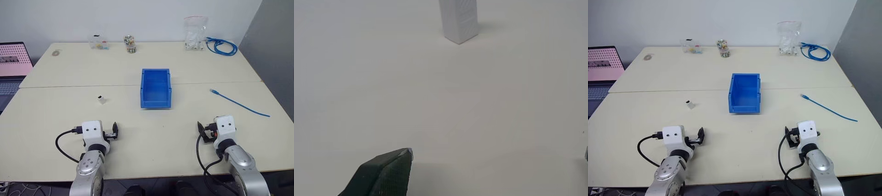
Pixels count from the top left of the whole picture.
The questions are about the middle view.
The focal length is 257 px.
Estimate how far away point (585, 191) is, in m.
0.098
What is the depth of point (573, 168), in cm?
10.4
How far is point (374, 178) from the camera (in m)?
0.068
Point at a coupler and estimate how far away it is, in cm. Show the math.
Position in the image: (458, 12)
Endpoints: (441, 14), (477, 8)
Size in pixels = √((477 - 441)² + (14 - 8)²) = 36 px
True size ≈ 2.3 cm
Distance = focal length · true size / size in pixels = 257 · 2.3 / 36 = 16.4 cm
